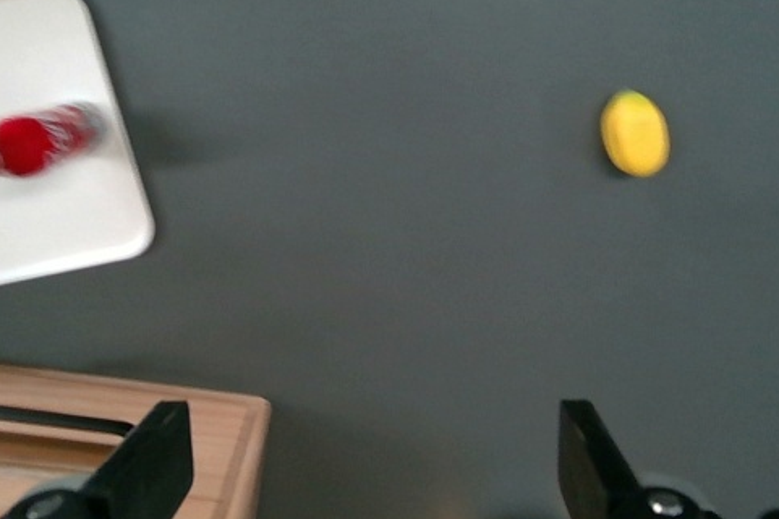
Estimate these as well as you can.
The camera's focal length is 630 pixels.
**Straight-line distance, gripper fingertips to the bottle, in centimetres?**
~42.5 centimeters

